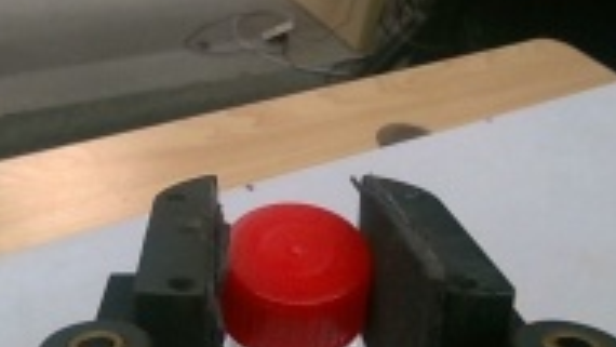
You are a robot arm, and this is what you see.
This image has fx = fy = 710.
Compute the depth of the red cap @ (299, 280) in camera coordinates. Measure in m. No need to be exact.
About 0.10m

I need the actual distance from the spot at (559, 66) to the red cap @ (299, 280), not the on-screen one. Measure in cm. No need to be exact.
About 61cm

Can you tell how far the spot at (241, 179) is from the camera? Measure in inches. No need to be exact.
About 18in

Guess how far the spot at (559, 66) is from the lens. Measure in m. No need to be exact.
About 0.66m

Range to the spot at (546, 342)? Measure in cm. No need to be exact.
About 8cm

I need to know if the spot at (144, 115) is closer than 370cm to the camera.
Yes

